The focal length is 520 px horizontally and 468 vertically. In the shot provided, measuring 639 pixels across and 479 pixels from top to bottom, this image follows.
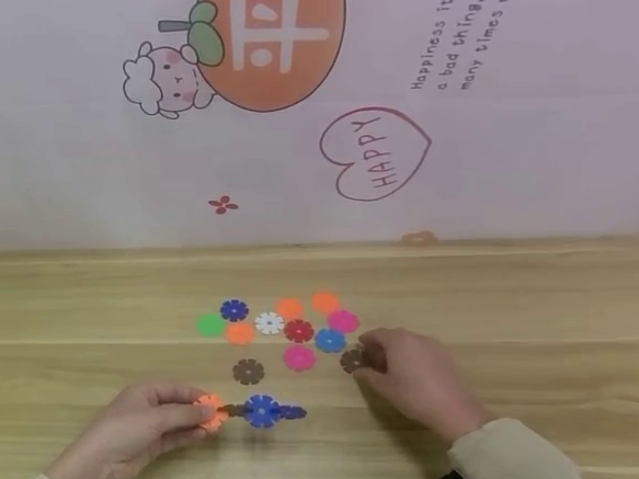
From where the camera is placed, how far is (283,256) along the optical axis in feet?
2.215

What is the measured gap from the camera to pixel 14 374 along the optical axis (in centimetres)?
50.0

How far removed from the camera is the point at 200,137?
0.534 m

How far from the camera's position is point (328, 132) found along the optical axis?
0.554 m

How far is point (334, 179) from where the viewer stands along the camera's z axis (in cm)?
60.6

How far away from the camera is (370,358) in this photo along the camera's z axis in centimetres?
57.7

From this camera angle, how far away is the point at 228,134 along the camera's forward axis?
53.7 centimetres

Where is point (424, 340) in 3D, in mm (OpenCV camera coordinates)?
(90, 99, 494)

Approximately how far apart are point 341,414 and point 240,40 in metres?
0.399

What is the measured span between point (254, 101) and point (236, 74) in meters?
0.035

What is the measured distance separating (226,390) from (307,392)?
8.2cm

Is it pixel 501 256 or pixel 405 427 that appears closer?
pixel 405 427

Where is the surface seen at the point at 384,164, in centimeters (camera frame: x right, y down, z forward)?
(6.6, -8.9, 60.4)

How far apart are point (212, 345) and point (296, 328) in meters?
0.097

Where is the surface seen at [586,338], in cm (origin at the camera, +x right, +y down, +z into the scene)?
(28.4, 12.3, 66.2)

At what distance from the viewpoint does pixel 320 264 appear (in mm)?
673

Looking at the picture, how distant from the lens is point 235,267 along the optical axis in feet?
2.128

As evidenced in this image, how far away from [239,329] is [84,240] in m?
0.252

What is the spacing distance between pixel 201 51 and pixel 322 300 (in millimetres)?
332
